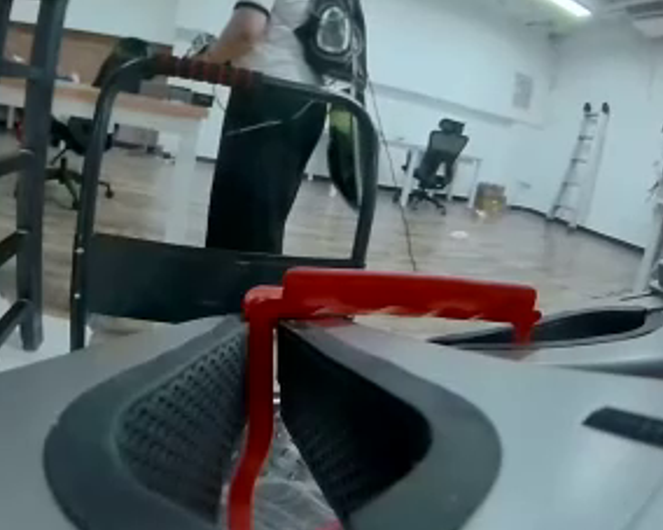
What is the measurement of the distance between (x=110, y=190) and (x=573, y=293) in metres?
3.33

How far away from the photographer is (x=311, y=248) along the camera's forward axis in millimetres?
2270

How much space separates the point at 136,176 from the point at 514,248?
3581mm

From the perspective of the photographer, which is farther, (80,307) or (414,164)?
(414,164)

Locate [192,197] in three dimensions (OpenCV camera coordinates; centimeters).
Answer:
(-108.8, -49.6, 262.9)

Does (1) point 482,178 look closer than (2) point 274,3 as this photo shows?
No

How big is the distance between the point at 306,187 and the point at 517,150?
3.74m

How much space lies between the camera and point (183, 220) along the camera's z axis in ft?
2.95

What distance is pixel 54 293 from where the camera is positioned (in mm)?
1088

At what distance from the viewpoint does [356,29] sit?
950mm

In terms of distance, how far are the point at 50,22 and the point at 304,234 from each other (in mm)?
2112

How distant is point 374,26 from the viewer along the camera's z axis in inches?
155.00

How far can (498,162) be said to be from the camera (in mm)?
5498

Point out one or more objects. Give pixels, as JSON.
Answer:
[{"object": "red strap", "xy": [393, 297]}, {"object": "person", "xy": [276, 103]}]

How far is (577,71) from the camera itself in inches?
183.98

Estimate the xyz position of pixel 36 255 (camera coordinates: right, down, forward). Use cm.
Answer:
(-63.9, 2.5, 63.5)

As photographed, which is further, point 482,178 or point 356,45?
point 482,178

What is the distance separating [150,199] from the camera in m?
2.27
